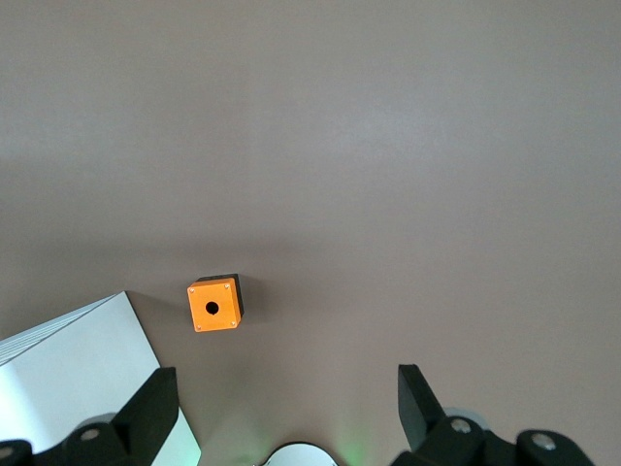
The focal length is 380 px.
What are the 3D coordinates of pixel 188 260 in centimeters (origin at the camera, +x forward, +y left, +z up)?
(67.0, 22.2, -4.7)

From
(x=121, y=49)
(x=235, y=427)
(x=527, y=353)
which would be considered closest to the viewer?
(x=121, y=49)

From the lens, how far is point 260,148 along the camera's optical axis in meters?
0.634

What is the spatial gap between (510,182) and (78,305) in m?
0.802

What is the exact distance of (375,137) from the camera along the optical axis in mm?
625

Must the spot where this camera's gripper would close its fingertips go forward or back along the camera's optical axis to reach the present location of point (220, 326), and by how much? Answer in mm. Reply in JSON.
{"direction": "forward", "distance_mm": 456}

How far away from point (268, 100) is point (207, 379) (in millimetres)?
518

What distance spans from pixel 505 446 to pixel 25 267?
0.818m

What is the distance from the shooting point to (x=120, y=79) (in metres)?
0.622

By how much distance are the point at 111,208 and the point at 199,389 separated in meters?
0.373

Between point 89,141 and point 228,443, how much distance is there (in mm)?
615

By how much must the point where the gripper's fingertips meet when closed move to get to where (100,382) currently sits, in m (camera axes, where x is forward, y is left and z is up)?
(0.360, 0.289, -0.149)

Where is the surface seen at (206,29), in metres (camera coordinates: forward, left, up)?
(0.605, 0.173, 0.333)

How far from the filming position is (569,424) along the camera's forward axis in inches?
27.51

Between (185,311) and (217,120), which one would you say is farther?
(185,311)

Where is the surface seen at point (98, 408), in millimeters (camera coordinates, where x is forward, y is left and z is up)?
(502, 289, -235)

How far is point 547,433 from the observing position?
0.318 feet

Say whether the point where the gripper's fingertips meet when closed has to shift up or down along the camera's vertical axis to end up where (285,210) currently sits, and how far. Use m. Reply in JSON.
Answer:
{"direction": "up", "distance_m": 0.102}

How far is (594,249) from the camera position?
643 mm

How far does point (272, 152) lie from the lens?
2.082ft

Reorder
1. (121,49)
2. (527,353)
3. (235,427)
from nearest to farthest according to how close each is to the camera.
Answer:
(121,49) → (527,353) → (235,427)

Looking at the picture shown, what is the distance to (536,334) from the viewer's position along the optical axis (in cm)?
67.2

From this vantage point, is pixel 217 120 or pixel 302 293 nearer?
pixel 217 120

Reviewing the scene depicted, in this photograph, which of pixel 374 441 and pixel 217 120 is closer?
pixel 217 120

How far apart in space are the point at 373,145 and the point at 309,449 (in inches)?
22.61

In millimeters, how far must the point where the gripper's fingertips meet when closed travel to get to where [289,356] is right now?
557

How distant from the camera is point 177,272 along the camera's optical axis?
0.674 metres
